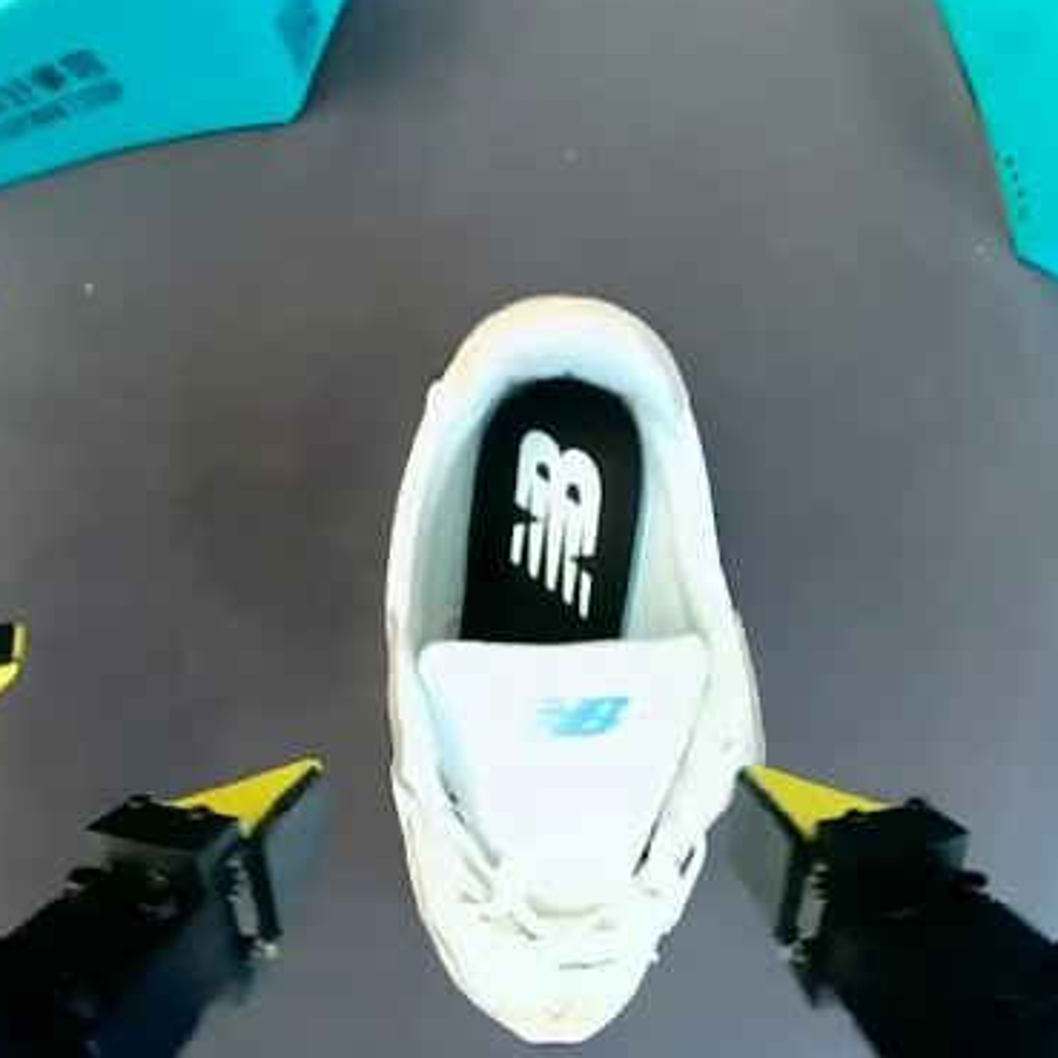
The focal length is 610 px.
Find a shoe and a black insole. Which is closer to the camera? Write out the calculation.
Shoe: at (569, 663), depth ≈ 13.7 cm
Black insole: at (557, 491), depth ≈ 19.8 cm
Depths: 13.7 < 19.8
Closer to the camera: shoe
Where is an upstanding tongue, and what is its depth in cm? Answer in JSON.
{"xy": [563, 738], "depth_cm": 14.0}
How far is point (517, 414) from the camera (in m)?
0.20
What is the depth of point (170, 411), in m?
0.23
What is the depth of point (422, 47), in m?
0.23
